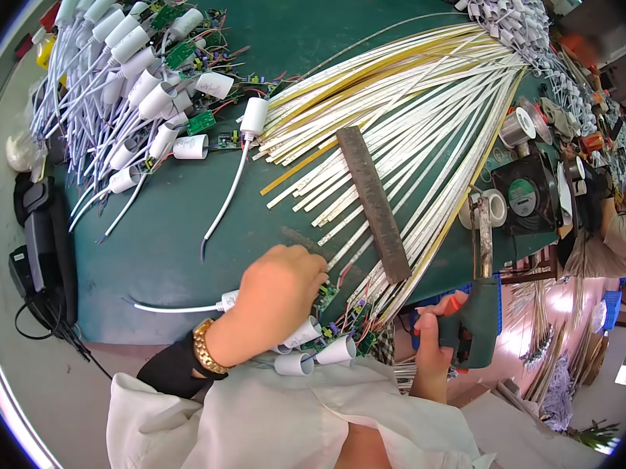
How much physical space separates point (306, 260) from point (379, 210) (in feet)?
0.373

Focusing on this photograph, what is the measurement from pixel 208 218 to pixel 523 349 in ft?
7.468

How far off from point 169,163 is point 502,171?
519 millimetres

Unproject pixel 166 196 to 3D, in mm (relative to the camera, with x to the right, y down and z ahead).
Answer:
(-196, -48, 275)

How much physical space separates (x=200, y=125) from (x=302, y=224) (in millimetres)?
183

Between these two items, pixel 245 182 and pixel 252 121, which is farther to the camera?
pixel 245 182

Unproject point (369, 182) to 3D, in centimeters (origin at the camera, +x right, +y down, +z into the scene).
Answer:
(7.0, -6.4, 28.6)

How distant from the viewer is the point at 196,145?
0.848 ft

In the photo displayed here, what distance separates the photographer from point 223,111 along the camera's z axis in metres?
0.284

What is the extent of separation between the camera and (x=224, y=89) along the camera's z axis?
240 mm

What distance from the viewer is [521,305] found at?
47.28 inches

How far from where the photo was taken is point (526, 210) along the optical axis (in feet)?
0.873

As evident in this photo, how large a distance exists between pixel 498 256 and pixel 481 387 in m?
1.486

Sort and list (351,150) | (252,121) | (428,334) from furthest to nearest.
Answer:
(351,150) → (252,121) → (428,334)

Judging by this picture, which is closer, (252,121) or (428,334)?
(428,334)

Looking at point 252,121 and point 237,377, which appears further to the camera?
point 252,121

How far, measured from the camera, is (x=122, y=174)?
0.782ft

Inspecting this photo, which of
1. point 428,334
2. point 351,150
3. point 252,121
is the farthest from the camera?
point 351,150

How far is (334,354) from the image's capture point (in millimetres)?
251

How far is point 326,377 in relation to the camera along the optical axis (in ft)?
0.903

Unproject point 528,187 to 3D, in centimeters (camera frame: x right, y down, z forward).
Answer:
(33.0, -6.8, 25.2)

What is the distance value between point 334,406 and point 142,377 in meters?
0.248

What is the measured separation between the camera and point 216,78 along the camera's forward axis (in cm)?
22.6
